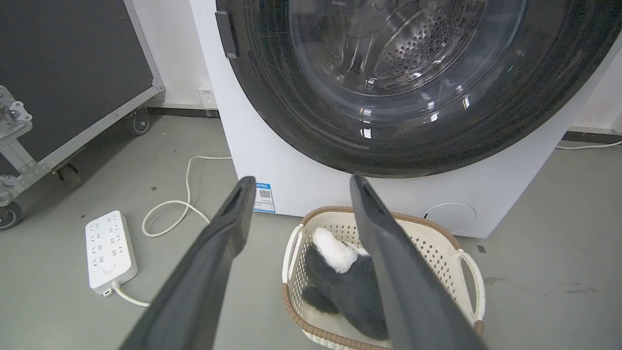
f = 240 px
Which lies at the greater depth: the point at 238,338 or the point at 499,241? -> the point at 499,241
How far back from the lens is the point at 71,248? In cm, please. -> 63.1 cm
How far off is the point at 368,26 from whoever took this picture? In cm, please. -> 36.4 cm
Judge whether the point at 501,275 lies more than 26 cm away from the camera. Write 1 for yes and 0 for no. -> 1
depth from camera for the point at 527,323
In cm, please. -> 45.0 cm
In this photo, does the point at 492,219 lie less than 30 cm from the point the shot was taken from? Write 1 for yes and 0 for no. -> 0
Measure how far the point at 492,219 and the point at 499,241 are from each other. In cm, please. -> 12.7 cm
